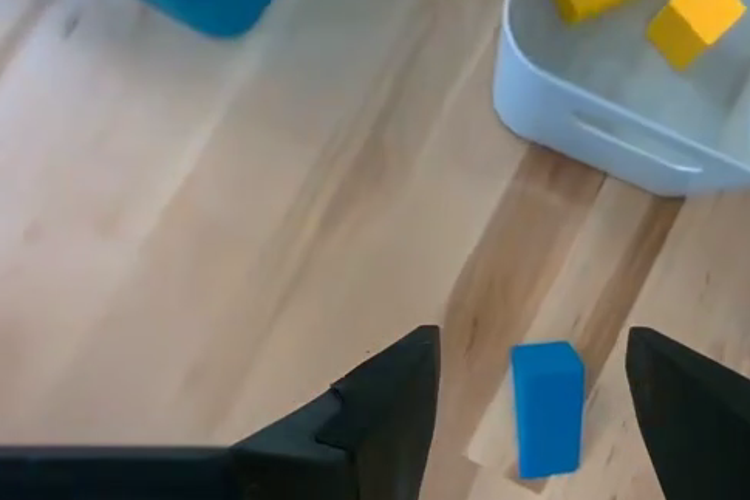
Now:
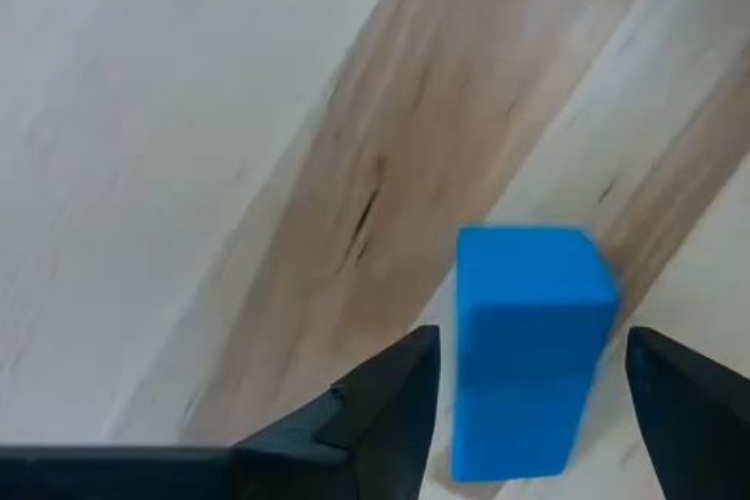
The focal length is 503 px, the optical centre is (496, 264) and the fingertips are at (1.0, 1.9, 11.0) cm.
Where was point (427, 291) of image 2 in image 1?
[499, 379]
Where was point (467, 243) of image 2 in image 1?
[515, 353]
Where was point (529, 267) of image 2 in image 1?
[546, 359]
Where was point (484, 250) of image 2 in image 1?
[523, 354]
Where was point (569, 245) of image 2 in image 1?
[562, 348]
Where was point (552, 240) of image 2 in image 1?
[553, 347]
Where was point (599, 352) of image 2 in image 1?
[582, 402]
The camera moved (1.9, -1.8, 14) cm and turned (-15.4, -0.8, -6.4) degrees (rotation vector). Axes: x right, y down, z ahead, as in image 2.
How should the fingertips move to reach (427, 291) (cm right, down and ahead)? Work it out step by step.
Same point in image 1: (499, 379)
Lens distortion: small
With the camera's turn undone = (499, 379) rotated by (15.4, 0.8, 6.4) degrees = (501, 242)
Disparity in x = 501 - 427 = 74 px
Pixels from centre = 501 - 496 = 5 px
Depth = (focal length * move right - pixels from centre * move ahead) / disparity = (503 * 1.9 - 5 * 14) / 74 = (955.7 - 70) / 74 = 885.7 / 74 = 12.0 cm
Right of the camera = (x - centre x) * depth / focal length = (427 - 496) * 12.0 / 503 = -1.6 cm
Down from the camera = (y - centre y) * depth / focal length = (291 - 264) * 12.0 / 503 = 0.6 cm
Offset = (right, down, depth) - fingertips = (-1.6, 0.6, 12.0) - (1.0, 1.9, 11.0) = (-2.6, -1.3, 1.0) cm
Between the fingers? maybe
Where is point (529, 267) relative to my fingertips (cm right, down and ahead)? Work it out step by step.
Same point in image 1: (546, 359)
Lens distortion: small
With the camera's turn undone = (546, 359) rotated by (15.4, 0.8, 6.4) degrees = (549, 228)
Disparity in y = 228 - 267 = -39 px
Pixels from centre = 228 - 264 = -36 px
Depth = (focal length * move down - pixels from centre * move ahead) / disparity = (503 * (-1.8) - (-36) * 14) / (-39) = (-905.4 - (-504)) / (-39) = -401.4 / (-39) = 10.3 cm
Right of the camera = (x - centre x) * depth / focal length = (529 - 496) * 10.3 / 503 = 0.7 cm
Down from the camera = (y - centre y) * depth / focal length = (267 - 264) * 10.3 / 503 = 0.1 cm
Offset = (right, down, depth) - fingertips = (0.7, 0.1, 10.3) - (1.0, 1.9, 11.0) = (-0.3, -1.8, -0.7) cm
Between the fingers? no
